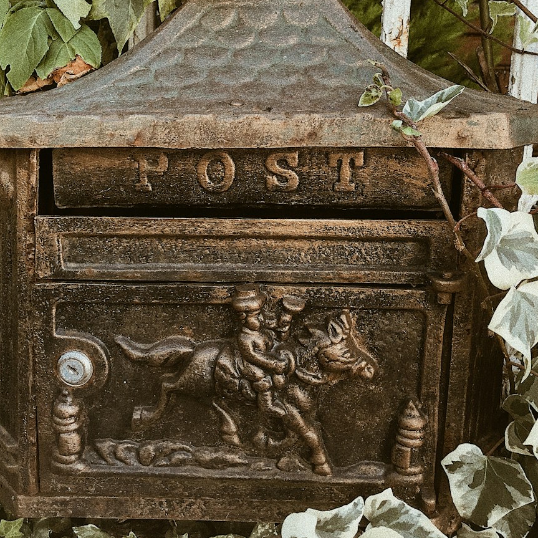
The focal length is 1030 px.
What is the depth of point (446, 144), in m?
0.577
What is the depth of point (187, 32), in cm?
65.2
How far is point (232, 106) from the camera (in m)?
0.585
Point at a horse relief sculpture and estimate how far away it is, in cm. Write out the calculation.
Pixel: (255, 377)
Endpoints: (98, 448), (375, 366)
Apparent span = sqrt((375 - 98)^2 + (448 - 366)^2) = 289 px
Real span ≈ 17.2 cm
Depth = focal length * real span / apparent span = 1030 * 17.2 / 289 = 61.3 cm
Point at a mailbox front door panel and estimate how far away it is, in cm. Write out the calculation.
Pixel: (234, 394)
Endpoints: (38, 397), (437, 390)
Apparent span = sqrt((437 - 38)^2 + (397 - 390)^2) = 399 px
Real span ≈ 24.0 cm
Depth = focal length * real span / apparent span = 1030 * 24.0 / 399 = 62.0 cm
